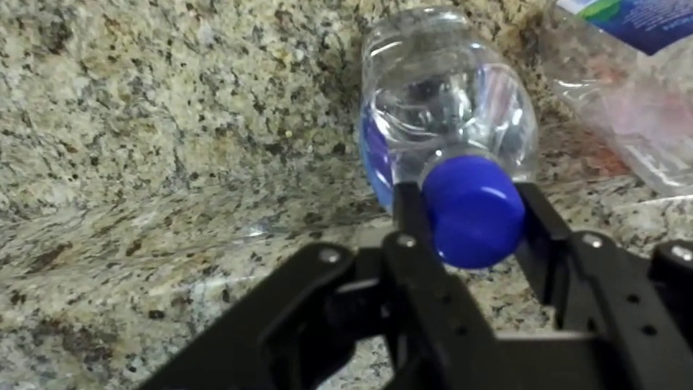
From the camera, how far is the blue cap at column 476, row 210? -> roughly 5.7in
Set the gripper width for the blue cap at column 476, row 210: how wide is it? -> roughly 1.0in
